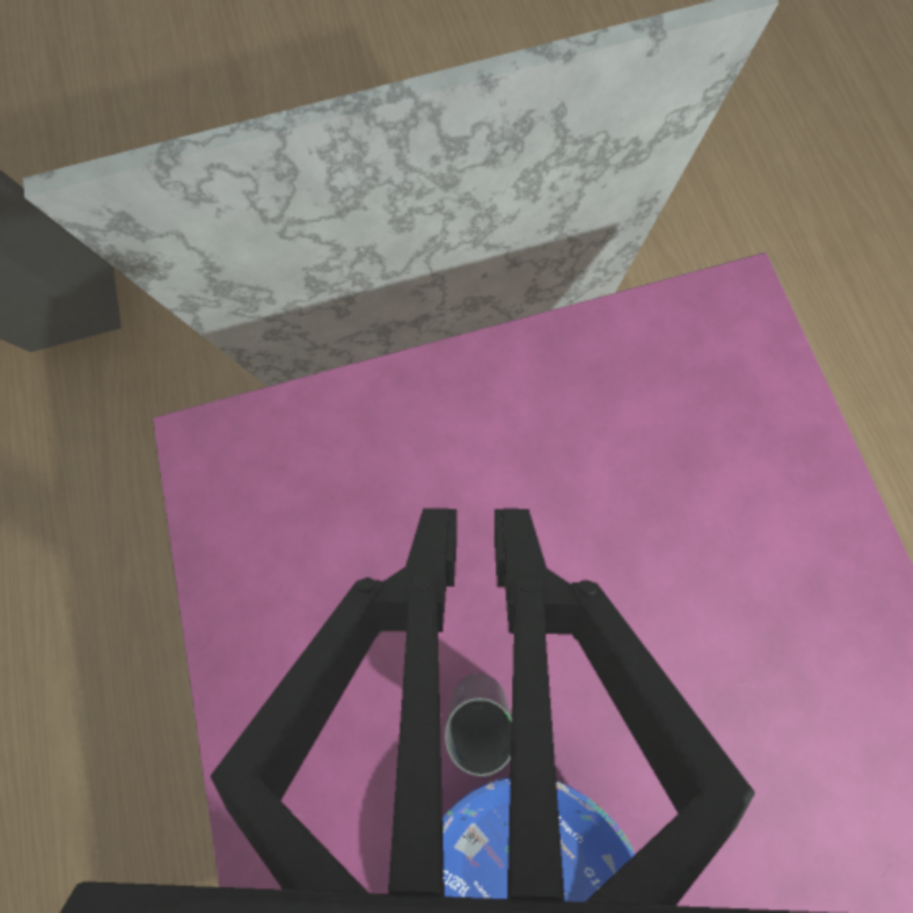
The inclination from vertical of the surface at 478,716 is 90°.
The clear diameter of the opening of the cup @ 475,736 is 1.9 inches.
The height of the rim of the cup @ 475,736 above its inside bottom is 2.7 inches.
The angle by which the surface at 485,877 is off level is 0°.
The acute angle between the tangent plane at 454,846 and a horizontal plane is 43°.
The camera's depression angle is 79°.
